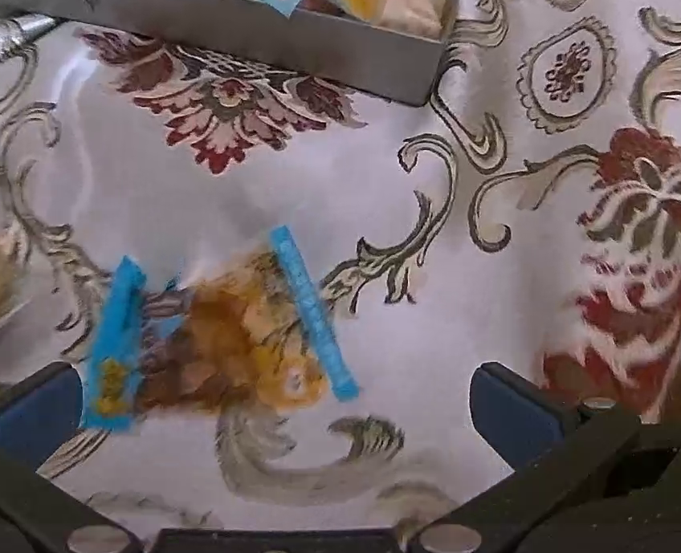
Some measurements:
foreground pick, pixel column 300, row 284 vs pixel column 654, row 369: pixel column 654, row 369
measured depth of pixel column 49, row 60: 25.6 centimetres
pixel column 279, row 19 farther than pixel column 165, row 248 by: 3.6 centimetres
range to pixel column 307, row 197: 24.2 centimetres
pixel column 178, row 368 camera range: 19.4 centimetres
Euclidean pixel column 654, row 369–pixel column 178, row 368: 15.8 centimetres
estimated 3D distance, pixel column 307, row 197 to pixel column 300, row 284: 4.0 centimetres
